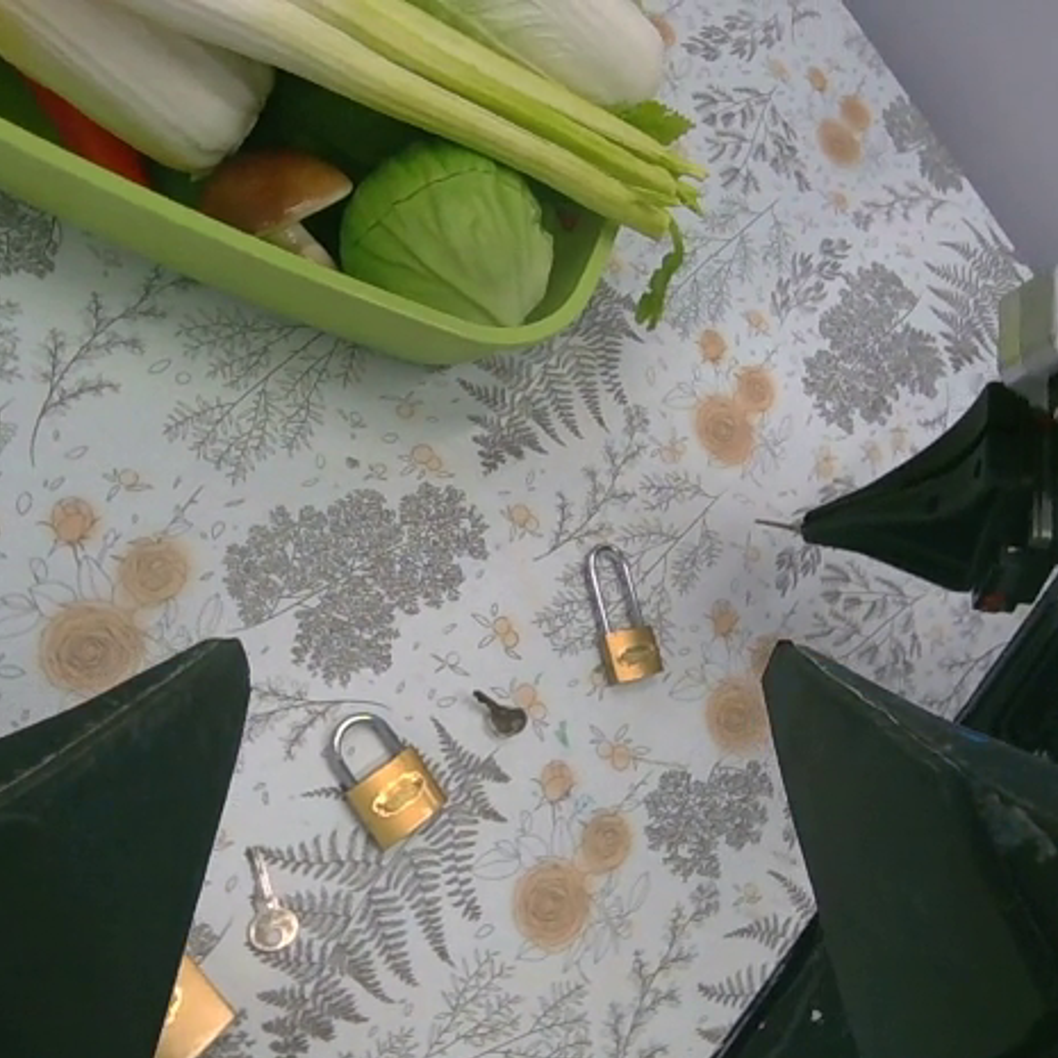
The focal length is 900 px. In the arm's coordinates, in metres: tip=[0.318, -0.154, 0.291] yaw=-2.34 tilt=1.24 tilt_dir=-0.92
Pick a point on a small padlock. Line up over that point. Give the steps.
Small padlock: at (620, 626)
Going straight down, the gripper lands at: (253, 776)
Offset right in the image: about 0.182 m
Offset up in the image: about 0.085 m
Image right, in the arm's axes = (cos(yaw), sin(yaw)) = (cos(-2.34), sin(-2.34)) = (-0.696, -0.718)
Image up, in the arm's axes = (-sin(yaw), cos(yaw)) = (0.718, -0.696)
Move = offset right * image right + offset up * image up = 0.182 * (-0.696, -0.718) + 0.085 * (0.718, -0.696) = (-0.066, -0.190) m
Target = tip + move = (0.318, -0.154) + (-0.066, -0.190) = (0.252, -0.344) m
Distance to move = sqrt((-0.066)^2 + (-0.190)^2) = 0.201 m
Already lined up (within 0.02 m)? 0.201 >= 0.02, so no
